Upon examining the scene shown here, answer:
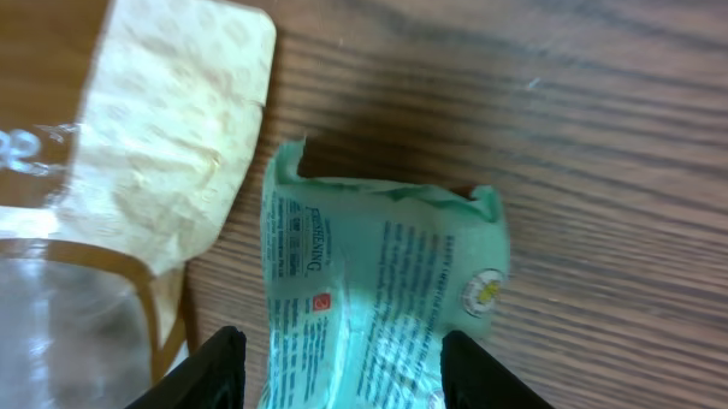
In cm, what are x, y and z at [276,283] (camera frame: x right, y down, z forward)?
(-2.4, 2.2, 10.7)

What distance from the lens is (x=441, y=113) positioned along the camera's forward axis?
121 mm

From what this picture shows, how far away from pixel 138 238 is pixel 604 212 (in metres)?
0.137

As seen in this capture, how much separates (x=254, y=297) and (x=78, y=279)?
0.192 feet

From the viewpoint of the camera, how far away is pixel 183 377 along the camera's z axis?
67 millimetres

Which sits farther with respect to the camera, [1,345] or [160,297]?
[160,297]

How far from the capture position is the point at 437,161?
0.124m

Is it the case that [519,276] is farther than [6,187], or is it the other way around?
[519,276]

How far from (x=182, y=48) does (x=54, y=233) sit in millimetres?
59

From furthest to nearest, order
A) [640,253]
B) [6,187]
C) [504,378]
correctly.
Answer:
[640,253]
[6,187]
[504,378]

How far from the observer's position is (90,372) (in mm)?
117

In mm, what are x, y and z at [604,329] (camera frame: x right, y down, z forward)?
(76, 39, 124)

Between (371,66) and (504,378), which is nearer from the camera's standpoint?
(504,378)

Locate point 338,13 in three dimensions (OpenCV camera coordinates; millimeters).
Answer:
(-8, -59, 121)

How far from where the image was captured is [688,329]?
4.71 inches

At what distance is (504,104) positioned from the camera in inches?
4.60

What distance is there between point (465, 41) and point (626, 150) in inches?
2.21

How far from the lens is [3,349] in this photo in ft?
0.344

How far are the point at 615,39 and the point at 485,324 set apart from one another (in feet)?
0.281

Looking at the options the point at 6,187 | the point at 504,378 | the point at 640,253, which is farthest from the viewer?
the point at 640,253

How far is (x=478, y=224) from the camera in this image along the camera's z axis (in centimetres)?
9.4

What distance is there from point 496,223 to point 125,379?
0.131 m

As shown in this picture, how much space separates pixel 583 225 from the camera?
11.9 cm
